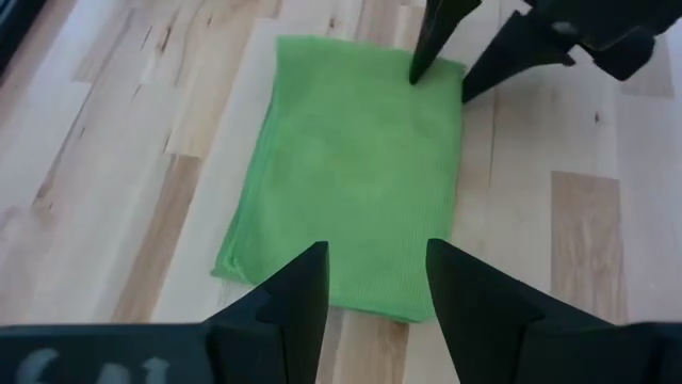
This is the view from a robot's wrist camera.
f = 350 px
Measured from the camera, the farther of point (157, 187) and point (627, 60) is point (157, 187).
Along the camera's viewing axis, point (255, 210) is 0.248 m out.
Between point (433, 198) and point (124, 253), the distance is 0.231 m.
The scene depth at point (433, 198) is 0.245 m.
Looking through the camera, point (124, 253) is about 0.255 m away.
